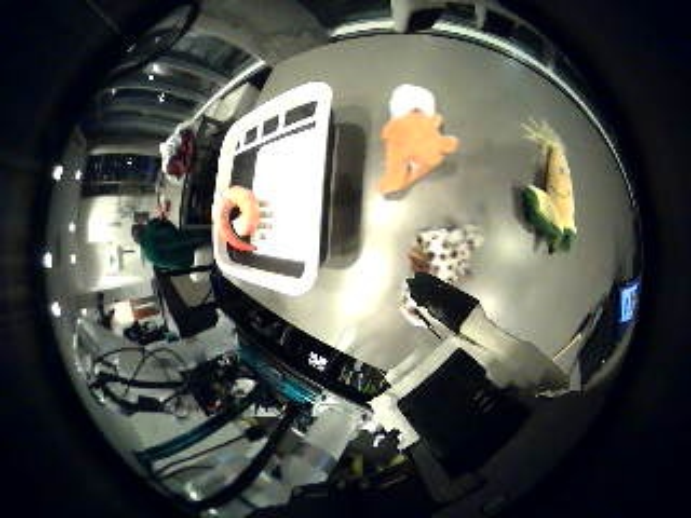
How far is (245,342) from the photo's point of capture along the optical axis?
1.451 ft

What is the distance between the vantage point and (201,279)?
1629 millimetres

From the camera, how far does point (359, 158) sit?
0.302 m

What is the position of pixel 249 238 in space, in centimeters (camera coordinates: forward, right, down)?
(41.9, -25.9, -4.5)

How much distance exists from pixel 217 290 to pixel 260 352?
4.101ft

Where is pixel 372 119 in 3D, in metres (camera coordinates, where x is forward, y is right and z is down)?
(0.280, 0.065, -0.287)

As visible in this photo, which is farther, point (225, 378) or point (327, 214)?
point (225, 378)

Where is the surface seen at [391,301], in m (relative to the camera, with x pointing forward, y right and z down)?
(0.302, 0.097, 0.090)

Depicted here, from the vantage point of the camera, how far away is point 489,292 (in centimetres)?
22.3

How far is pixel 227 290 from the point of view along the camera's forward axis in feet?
3.986

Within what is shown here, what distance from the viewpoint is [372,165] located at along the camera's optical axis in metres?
0.293

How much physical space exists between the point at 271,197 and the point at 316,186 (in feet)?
0.741

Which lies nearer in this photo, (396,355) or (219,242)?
(396,355)

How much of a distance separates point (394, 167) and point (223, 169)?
15.94 inches

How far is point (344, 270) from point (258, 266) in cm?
18.9

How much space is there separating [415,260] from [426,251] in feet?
0.063

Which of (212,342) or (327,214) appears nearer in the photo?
(327,214)

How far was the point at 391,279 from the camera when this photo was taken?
299 mm

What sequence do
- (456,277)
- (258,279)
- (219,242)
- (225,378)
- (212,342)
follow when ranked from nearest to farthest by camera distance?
(456,277) < (258,279) < (219,242) < (212,342) < (225,378)

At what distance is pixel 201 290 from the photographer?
2151 mm

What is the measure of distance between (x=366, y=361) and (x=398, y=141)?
1.429ft

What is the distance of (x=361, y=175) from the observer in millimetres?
305

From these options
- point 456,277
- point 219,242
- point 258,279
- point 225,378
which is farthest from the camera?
point 225,378
